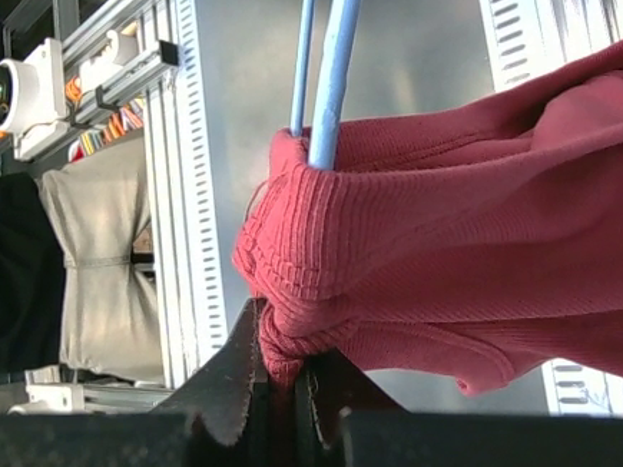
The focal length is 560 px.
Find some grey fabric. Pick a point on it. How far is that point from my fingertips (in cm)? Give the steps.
Where the fingertips would meet: pixel (282, 307), depth ≈ 14.9 cm
Grey fabric: pixel (93, 199), depth ≈ 101.0 cm
Ahead = object depth − fingertip depth = 101.0 − 14.9 = 86.1 cm
Right of the fingertips ≈ -35.1 cm
Down from the fingertips ≈ -8.1 cm
Total distance = √(ahead² + right² + down²) = √(86.1² + (-35.1)² + (-8.1)²) = 93.3 cm
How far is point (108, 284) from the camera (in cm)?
98.3
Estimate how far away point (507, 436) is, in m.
0.033
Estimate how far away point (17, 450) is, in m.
0.032
